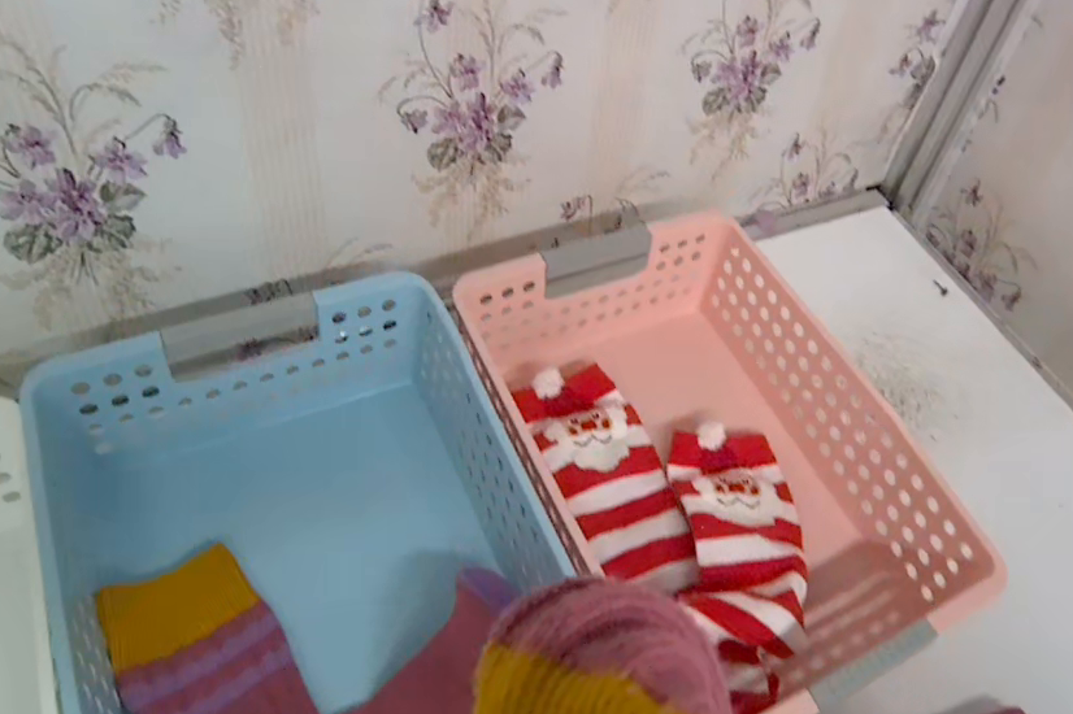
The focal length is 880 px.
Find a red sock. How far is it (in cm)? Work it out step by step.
Location: (729, 479)
Edge pixels: (699, 573), (805, 560)
Span in pixels = sqrt((805 - 699)**2 + (573 - 560)**2) = 107 px
Real span ~ 6.4 cm
Distance = focal length * real span / span in pixels = 880 * 6.4 / 107 = 52.6 cm
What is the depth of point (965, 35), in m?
0.744
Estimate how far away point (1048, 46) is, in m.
0.706
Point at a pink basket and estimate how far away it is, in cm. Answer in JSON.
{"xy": [669, 307], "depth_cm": 64.7}
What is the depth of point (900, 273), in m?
0.745
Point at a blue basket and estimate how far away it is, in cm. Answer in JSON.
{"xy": [331, 452], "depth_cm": 53.1}
